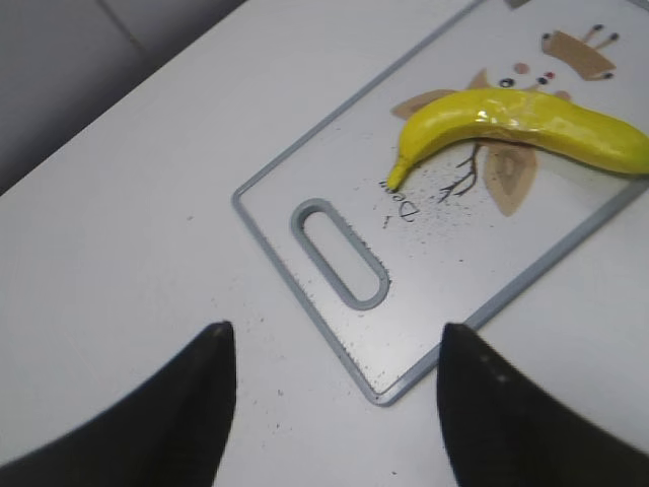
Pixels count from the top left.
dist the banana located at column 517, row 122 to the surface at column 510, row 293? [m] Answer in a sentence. Going straight from the banana located at column 517, row 122 to the surface at column 510, row 293 covers 0.125m.
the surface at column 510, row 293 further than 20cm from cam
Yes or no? yes
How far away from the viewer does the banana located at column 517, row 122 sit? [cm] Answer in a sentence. The estimated depth of the banana located at column 517, row 122 from the camera is 36.7cm.
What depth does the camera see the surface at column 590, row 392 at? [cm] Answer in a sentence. From where the picture was taken, the surface at column 590, row 392 is about 31.6cm away.
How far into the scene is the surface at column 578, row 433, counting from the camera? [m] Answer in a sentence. Seen from the camera, the surface at column 578, row 433 lies at a depth of 0.075m.
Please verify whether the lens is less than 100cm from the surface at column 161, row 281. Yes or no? yes
